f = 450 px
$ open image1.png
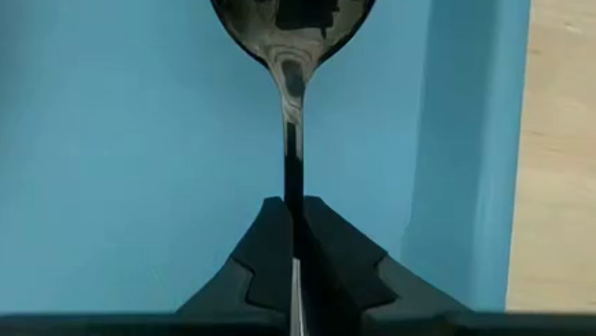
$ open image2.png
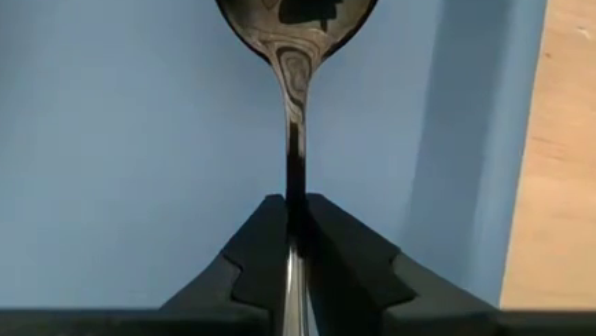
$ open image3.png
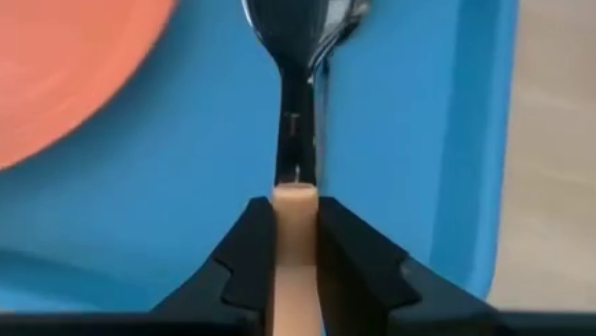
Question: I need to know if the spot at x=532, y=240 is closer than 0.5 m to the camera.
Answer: yes

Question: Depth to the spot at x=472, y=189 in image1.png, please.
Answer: I'd say 0.141 m.

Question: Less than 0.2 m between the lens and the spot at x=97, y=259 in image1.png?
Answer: yes

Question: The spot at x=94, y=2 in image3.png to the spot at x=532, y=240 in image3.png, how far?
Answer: Roughly 0.259 m in a straight line.

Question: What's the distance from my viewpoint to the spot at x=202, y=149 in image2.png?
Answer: About 0.142 m.

